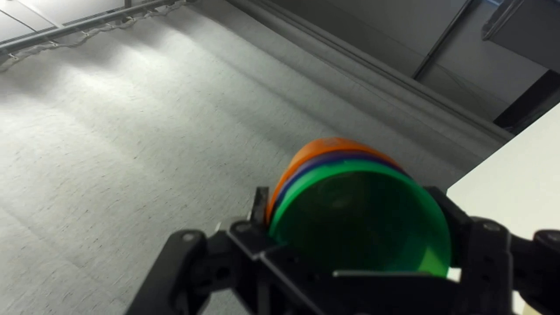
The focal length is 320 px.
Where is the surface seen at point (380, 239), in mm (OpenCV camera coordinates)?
(55, 45, 176)

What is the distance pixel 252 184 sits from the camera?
1315 mm

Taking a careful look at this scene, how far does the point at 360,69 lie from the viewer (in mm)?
2190

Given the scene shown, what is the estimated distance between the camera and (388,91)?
6.877 feet

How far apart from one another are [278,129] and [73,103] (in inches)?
35.10

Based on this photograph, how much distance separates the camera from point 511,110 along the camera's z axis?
2.880m

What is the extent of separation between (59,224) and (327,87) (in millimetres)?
1501

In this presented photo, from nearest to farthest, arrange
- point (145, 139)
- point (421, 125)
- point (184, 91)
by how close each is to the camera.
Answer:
point (145, 139) < point (184, 91) < point (421, 125)

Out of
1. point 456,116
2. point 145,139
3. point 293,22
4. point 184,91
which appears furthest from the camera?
point 293,22

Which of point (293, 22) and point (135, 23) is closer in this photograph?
point (135, 23)

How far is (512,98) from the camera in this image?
9.038 feet

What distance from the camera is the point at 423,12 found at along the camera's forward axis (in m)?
2.689

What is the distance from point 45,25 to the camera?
1.706 meters

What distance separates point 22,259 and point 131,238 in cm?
29.0

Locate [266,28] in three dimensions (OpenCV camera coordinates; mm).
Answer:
(-97, -881, 2172)

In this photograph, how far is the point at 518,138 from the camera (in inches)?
28.82

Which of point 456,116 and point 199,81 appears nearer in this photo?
point 199,81

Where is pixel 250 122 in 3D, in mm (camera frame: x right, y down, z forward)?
(-149, -171, 1538)

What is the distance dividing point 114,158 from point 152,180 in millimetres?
174

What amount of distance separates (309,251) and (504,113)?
342.1 centimetres

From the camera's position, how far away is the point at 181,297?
87 millimetres

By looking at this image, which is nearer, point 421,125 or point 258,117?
point 258,117

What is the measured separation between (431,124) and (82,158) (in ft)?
5.919
